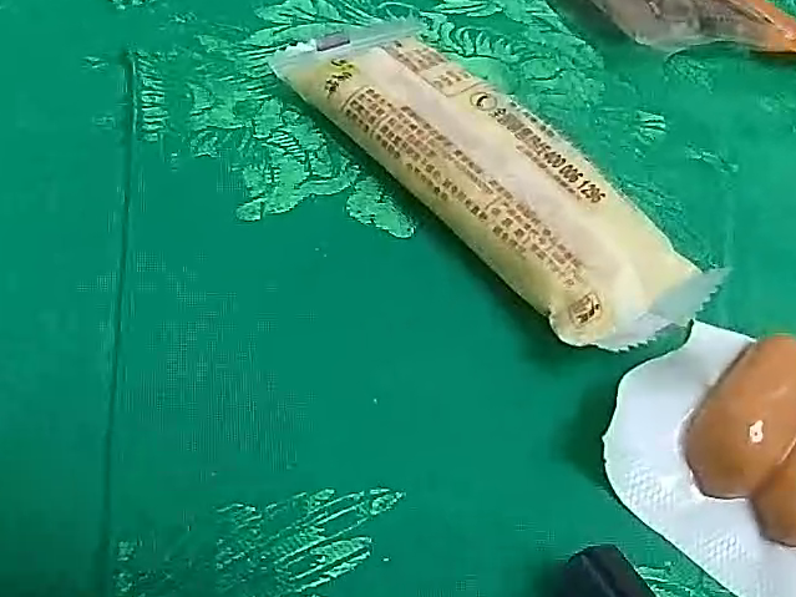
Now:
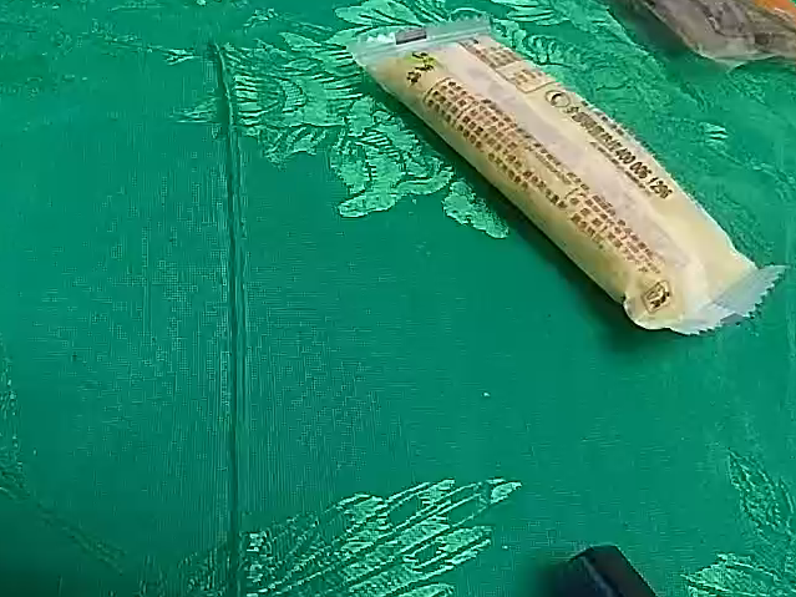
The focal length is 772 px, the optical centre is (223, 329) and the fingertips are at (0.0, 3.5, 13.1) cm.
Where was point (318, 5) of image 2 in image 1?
[238, 5]
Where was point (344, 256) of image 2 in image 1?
[238, 260]
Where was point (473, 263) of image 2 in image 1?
[375, 265]
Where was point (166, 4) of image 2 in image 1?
[87, 10]
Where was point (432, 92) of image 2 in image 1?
[350, 101]
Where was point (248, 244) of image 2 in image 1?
[140, 252]
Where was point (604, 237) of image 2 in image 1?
[527, 248]
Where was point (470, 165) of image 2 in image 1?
[383, 169]
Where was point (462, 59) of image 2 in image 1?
[384, 64]
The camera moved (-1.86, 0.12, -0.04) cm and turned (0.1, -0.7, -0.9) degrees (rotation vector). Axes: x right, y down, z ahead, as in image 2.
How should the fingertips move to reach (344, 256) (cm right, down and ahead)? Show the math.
Same point in image 1: (238, 260)
Lens distortion: small
Corrected for the turn = (238, 260) rotated by (-0.1, 0.7, 0.9) degrees = (249, 262)
Disparity in x = 249 - 344 = -95 px
Pixels from centre = 249 - 223 = 26 px
Depth = (focal length * move right - pixels from centre * move ahead) / disparity = (772 * (-1.86) - 26 * (-0.04)) / (-95) = (-1435.92 - (-1.04)) / (-95) = -1434.88 / (-95) = 15.1 cm
Right of the camera = (x - centre x) * depth / focal length = (344 - 223) * 15.1 / 772 = 2.4 cm
Down from the camera = (y - centre y) * depth / focal length = (256 - 329) * 15.1 / 772 = -1.4 cm
Offset = (right, down, depth) - fingertips = (2.4, -1.4, 15.1) - (0.0, 3.5, 13.1) = (2.4, -4.9, 2.0) cm
Between the fingers? no
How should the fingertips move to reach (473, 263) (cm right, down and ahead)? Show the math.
Same point in image 1: (375, 265)
Lens distortion: too large to triangulate
Depth ≈ 14.7 cm
Right of the camera ≈ 5.0 cm
Down from the camera ≈ -1.3 cm
Offset = (right, down, depth) - fingertips = (5.0, -1.3, 14.7) - (0.0, 3.5, 13.1) = (5.0, -4.8, 1.6) cm
Between the fingers? no
